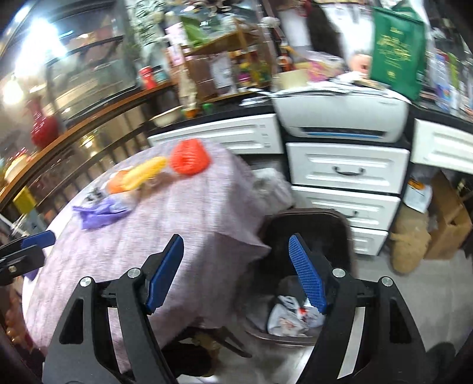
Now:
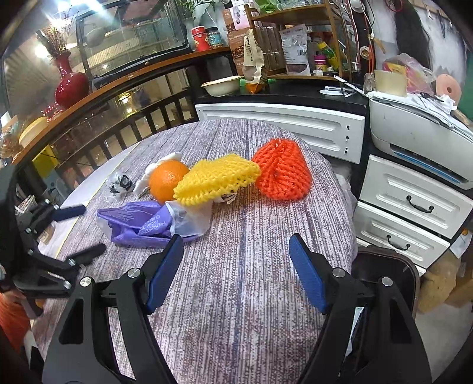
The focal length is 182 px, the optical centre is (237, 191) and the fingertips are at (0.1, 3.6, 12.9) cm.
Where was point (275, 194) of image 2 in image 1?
[182, 171]
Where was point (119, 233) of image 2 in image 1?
[86, 220]
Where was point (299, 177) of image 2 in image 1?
[198, 157]
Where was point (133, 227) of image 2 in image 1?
[92, 211]
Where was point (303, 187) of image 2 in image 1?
[201, 162]
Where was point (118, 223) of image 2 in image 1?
[85, 211]
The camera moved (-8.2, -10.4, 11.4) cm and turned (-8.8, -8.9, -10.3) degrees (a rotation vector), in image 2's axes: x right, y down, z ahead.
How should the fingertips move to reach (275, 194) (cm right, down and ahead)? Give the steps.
Same point in image 1: (182, 171)
Lens distortion: small
Corrected for the turn = (182, 171) rotated by (8.8, 8.9, 10.3) degrees = (217, 136)
Parallax in x = 217 - 275 = -58 px
Pixels from centre = 217 - 237 = -20 px
Depth = (focal length · move right - pixels from centre · move ahead) / parallax = (182 · (-8.2) - (-20) · 11.4) / (-58) = (-1492.4 - (-228)) / (-58) = -1264.4 / (-58) = 21.8 cm
Right of the camera ≈ 4.7 cm
Down from the camera ≈ 0.4 cm
Offset = (right, down, depth) - fingertips = (4.7, 0.4, 21.8) - (0.1, 3.6, 12.9) = (4.6, -3.2, 8.9) cm
Between the fingers? no
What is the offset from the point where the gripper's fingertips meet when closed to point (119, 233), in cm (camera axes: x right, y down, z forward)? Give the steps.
Same point in image 1: (86, 220)
Lens distortion: too large to triangulate
Depth ≈ 20.3 cm
Right of the camera ≈ -15.9 cm
Down from the camera ≈ 5.6 cm
Offset = (right, down, depth) - fingertips = (-15.9, 5.6, 20.3) - (0.1, 3.6, 12.9) = (-16.0, 2.0, 7.4) cm
Between the fingers? no
